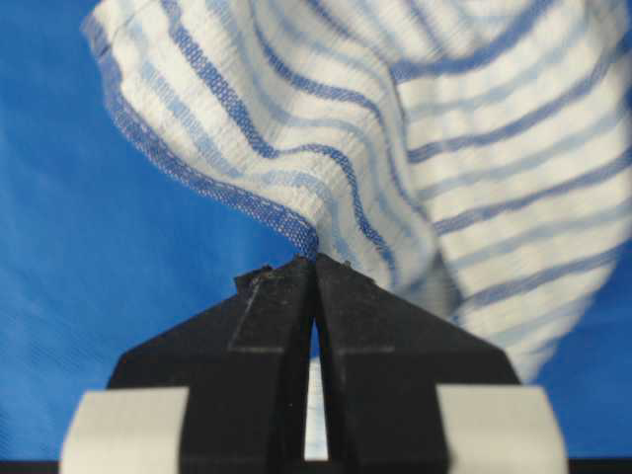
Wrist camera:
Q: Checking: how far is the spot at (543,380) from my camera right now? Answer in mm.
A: 229 millimeters
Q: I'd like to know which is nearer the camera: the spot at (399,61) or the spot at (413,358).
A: The spot at (413,358)
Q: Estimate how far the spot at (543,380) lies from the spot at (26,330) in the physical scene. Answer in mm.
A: 186 millimeters
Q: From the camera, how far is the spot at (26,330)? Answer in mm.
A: 230 millimeters
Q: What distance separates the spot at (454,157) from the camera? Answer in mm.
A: 218 millimeters
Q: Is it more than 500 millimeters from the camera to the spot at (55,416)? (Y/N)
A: N
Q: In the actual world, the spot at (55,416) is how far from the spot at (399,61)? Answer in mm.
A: 171 millimeters
